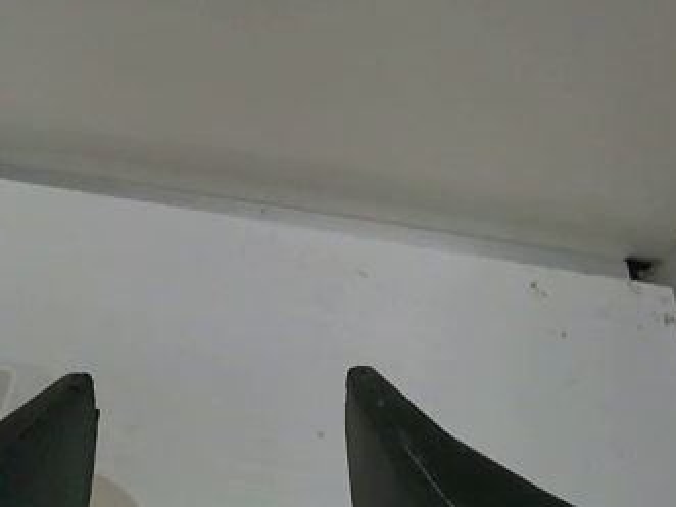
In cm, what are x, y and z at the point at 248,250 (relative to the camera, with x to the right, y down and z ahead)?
(-6.7, -0.2, 58.9)

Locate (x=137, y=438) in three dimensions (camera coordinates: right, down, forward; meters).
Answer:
(-0.122, 0.112, 0.477)

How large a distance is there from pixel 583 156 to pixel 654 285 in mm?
127

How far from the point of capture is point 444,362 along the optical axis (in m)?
0.558

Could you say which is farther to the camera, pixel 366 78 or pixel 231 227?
pixel 231 227

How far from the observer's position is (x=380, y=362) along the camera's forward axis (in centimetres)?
54.8

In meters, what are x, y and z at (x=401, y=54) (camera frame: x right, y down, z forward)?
(0.039, -0.127, 0.528)

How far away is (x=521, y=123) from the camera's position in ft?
1.869

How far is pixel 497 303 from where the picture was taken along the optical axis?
601 mm

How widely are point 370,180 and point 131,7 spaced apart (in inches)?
8.51

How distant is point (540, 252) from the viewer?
2.142 feet

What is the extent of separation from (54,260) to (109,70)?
0.137 m

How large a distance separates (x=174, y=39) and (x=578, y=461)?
376 millimetres

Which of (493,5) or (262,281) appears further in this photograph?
(262,281)

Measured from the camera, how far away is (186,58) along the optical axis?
1.746ft

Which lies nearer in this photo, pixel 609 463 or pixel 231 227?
pixel 609 463

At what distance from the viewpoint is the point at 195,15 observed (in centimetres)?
50.7

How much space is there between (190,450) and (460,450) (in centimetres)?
40.2

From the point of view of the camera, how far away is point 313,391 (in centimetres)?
52.3

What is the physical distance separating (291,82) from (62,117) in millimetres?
172

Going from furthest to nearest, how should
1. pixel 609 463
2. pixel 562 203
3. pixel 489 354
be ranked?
pixel 562 203 > pixel 489 354 > pixel 609 463

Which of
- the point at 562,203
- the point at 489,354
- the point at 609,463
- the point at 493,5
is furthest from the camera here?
the point at 562,203

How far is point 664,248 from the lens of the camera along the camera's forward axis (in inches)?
26.08
